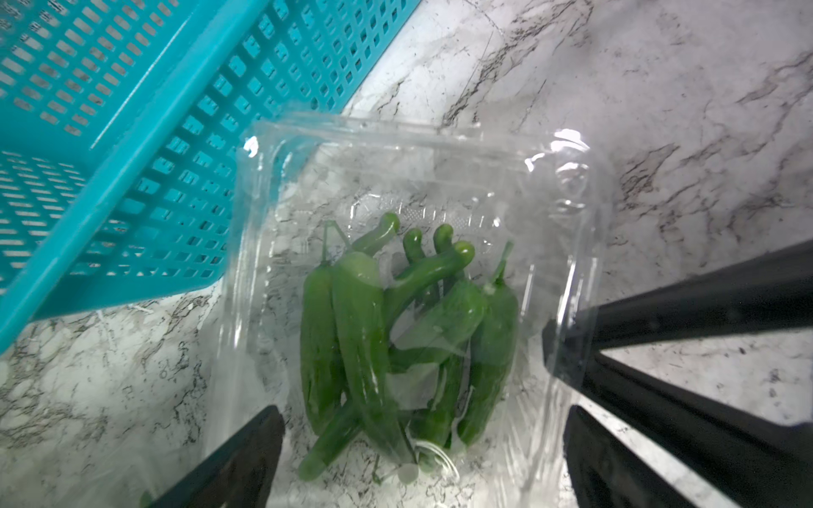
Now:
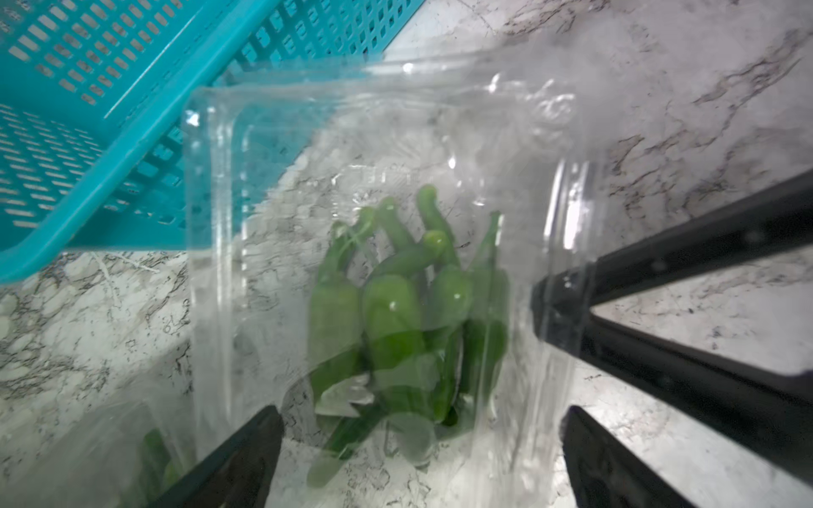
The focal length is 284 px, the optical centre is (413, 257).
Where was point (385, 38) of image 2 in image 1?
[380, 46]
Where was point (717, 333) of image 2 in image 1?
[774, 377]
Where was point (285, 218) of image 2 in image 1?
[280, 252]
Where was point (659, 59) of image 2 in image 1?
[693, 53]
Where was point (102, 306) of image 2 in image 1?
[97, 350]
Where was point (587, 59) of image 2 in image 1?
[609, 57]
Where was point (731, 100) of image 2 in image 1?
[783, 98]
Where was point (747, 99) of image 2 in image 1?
[802, 95]
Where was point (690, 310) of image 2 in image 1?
[741, 350]
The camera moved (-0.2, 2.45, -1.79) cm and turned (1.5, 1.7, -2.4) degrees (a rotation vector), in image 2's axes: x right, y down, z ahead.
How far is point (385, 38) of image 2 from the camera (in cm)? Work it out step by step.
Match in image 1: (380, 46)
Lens distortion: small, but non-square pixels can throw off triangulation
Depth ≈ 22.0 cm
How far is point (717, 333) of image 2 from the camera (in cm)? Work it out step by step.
Match in image 1: (774, 377)
Lens distortion: small
With the camera's turn undone = (774, 377) rotated by (-1.5, -1.7, 2.4) degrees = (752, 396)
Shift in y = 396 − 333 = 63 px
Pixels from centre = 396 − 257 = 139 px
Depth = (focal length × move down − pixels from centre × move ahead) / shift = (284 × 2.45 − 139 × (-1.79)) / 63 = (695.8 − (-248.81)) / 63 = 944.61 / 63 = 15.0 cm
